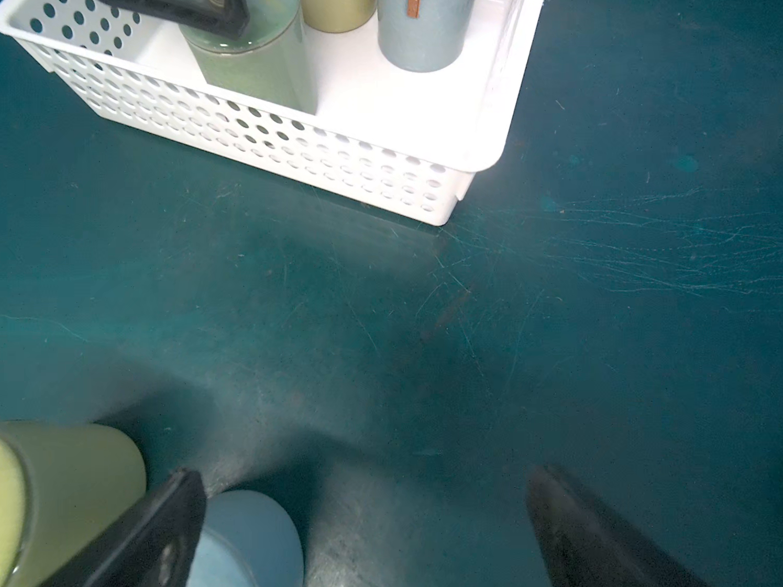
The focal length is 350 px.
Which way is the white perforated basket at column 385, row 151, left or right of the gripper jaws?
right
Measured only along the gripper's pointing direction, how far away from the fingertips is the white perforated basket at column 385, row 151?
about 16.6 cm
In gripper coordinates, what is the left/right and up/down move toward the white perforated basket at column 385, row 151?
right by 1.4 cm; up by 6.6 cm
